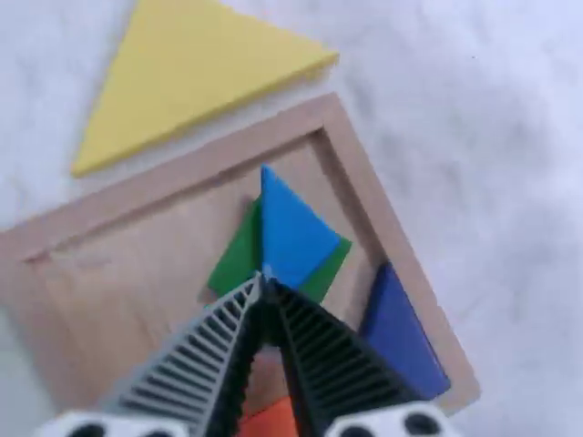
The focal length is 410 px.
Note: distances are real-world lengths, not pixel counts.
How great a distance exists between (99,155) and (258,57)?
0.059m

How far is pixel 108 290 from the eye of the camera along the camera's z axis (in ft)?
0.429

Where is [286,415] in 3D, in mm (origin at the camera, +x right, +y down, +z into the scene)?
(-2, 63, 132)

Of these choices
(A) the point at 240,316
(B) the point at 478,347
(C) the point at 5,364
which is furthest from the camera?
(B) the point at 478,347

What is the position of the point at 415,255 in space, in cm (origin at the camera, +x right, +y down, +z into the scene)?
(4.3, 1.3, 14.4)

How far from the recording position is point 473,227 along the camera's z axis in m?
0.156

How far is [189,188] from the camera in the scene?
0.440 feet

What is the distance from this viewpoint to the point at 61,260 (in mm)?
129

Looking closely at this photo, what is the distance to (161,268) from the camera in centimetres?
13.4

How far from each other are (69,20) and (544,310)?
0.652 ft

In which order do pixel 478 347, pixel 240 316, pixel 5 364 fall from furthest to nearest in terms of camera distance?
pixel 478 347, pixel 5 364, pixel 240 316

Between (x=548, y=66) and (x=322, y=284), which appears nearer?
(x=322, y=284)

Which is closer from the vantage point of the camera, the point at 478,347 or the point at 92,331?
the point at 92,331

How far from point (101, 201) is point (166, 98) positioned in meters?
0.038

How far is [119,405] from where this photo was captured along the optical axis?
0.078 meters

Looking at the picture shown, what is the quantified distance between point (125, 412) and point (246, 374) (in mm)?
31

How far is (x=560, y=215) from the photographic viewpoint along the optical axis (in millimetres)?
162

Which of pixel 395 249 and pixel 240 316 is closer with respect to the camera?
pixel 240 316

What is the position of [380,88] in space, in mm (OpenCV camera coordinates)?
(33, -48, 153)

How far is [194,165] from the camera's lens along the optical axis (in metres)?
0.133

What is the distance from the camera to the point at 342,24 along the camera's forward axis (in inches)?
5.99

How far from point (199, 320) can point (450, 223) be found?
0.101 meters

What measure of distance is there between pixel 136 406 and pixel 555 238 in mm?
159
